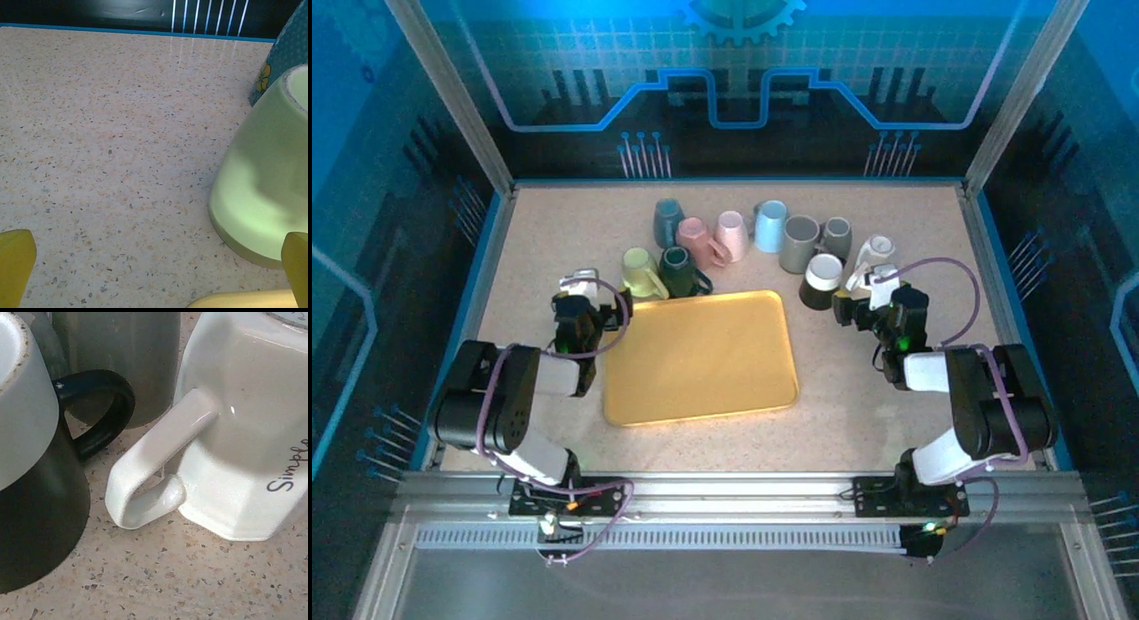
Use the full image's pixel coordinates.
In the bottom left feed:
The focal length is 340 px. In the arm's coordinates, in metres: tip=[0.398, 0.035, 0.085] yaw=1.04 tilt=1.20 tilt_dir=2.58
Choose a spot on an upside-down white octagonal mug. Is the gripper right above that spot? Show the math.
Upside-down white octagonal mug: at (292, 404)
Going straight down, the gripper lands at: (133, 618)
Offset right in the image: about 0.046 m
Offset up in the image: about 0.038 m
Image right, in the arm's axes = (cos(yaw), sin(yaw)) = (cos(1.04), sin(1.04)) = (0.506, 0.862)
Image up, in the arm's axes = (-sin(yaw), cos(yaw)) = (-0.862, 0.506)
Move = offset right * image right + offset up * image up = 0.046 * (0.506, 0.862) + 0.038 * (-0.862, 0.506) = (-0.009, 0.059) m
Target = tip + move = (0.398, 0.035) + (-0.009, 0.059) = (0.389, 0.094) m
Length of the move = sqrt((-0.009)^2 + 0.059^2) = 0.060 m
Lined up (within 0.02 m)? 0.060 >= 0.02, so no
